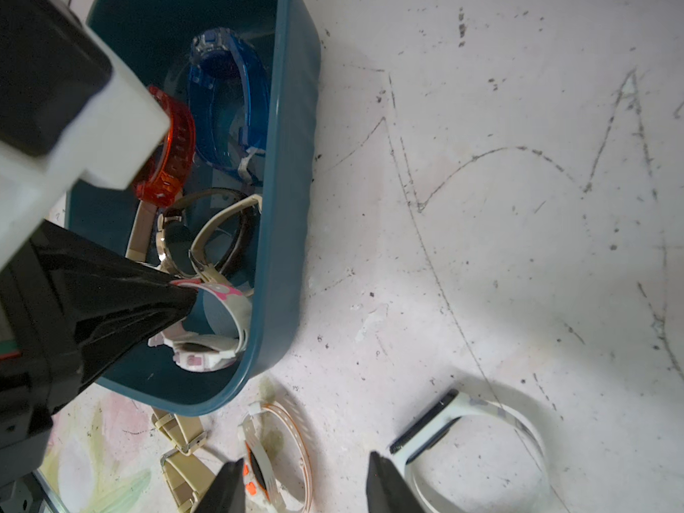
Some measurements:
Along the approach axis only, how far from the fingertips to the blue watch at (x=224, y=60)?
~19.3 centimeters
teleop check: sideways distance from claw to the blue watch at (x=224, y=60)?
left 5.2 centimeters
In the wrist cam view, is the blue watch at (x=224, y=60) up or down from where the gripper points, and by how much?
up 11.2 centimeters
